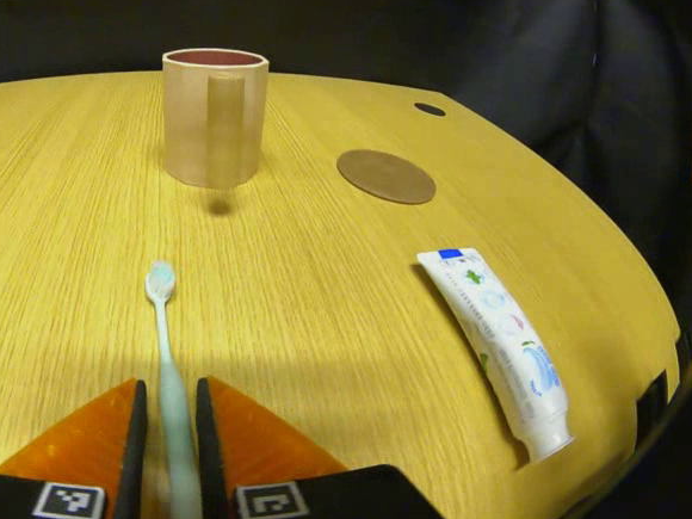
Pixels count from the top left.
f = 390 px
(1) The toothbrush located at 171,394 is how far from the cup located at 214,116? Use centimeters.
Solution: Around 17.0 cm
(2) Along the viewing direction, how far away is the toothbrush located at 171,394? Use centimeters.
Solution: Around 13.0 cm
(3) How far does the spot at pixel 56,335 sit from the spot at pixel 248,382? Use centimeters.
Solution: Around 9.1 cm
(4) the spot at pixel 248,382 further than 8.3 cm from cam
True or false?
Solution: True
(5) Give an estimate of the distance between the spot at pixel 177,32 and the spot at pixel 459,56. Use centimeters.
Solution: Around 53.7 cm
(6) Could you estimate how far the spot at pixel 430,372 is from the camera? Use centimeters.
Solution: Around 18.8 cm
